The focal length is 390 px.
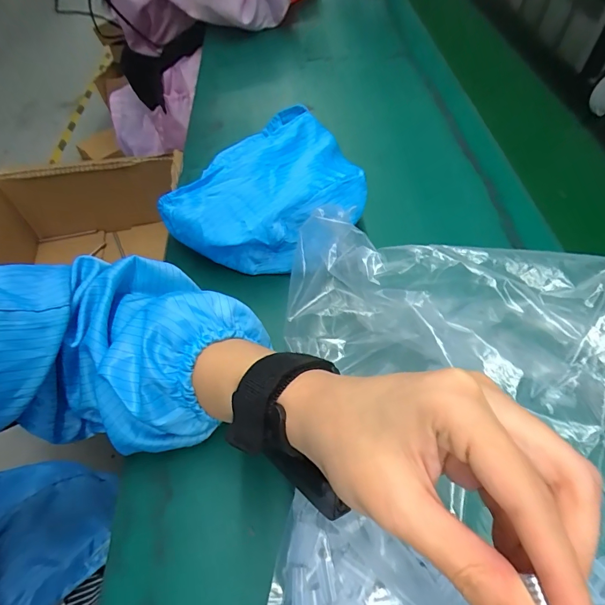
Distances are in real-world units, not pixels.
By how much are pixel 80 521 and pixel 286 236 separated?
1.082ft

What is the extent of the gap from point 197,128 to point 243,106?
0.078 metres

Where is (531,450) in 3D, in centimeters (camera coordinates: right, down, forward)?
(8.0, 5.1, 13.5)

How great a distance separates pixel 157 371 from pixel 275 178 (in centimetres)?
21.6

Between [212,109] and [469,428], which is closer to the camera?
[469,428]

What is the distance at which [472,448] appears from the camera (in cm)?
12.7

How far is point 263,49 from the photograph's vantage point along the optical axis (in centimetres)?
65.6

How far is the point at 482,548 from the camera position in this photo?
128 millimetres

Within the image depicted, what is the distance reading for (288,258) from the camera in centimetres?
35.9

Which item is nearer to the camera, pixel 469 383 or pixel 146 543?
pixel 469 383

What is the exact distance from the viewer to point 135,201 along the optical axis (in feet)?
2.380

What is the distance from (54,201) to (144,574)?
69.4cm

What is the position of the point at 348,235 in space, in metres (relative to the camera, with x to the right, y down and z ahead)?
(0.035, -0.051, 0.295)

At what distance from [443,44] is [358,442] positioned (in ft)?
3.291

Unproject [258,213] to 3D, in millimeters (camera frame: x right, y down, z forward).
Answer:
(-38, -78, 338)

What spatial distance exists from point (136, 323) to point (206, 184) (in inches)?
6.93

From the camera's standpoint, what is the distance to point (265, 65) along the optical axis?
0.646m

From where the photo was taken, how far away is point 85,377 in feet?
0.808

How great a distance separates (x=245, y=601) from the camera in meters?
0.231

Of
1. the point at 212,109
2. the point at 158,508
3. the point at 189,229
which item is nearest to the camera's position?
the point at 158,508

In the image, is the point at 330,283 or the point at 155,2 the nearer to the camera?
the point at 330,283

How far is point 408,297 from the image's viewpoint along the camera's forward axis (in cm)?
23.7

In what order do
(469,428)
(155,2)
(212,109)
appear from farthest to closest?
(155,2), (212,109), (469,428)
